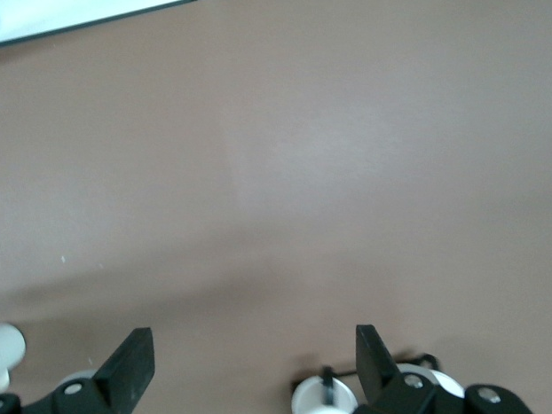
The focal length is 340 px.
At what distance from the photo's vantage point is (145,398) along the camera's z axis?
0.603 metres

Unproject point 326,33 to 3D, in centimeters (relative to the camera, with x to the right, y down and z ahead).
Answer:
(8.2, -28.4, 55.8)

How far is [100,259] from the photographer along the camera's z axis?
0.592m

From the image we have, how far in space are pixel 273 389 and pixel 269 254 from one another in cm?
23.8

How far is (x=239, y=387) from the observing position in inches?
23.50

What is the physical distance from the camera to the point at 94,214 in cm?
58.7

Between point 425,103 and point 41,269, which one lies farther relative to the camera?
point 41,269

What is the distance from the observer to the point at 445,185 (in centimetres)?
56.6

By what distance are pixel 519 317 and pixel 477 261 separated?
122mm

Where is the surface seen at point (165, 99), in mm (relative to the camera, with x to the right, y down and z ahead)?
(-184, -179, 572)

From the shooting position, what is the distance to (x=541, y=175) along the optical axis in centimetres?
56.0

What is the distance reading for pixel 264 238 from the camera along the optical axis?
581 mm

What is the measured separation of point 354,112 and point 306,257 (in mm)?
254

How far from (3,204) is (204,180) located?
35.4cm

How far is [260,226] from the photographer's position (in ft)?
1.902

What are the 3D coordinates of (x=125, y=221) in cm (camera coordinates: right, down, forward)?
(-25.7, 2.4, 58.7)

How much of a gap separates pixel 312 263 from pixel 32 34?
60.4 centimetres

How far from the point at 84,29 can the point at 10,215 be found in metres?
0.343

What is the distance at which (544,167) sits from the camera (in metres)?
0.559
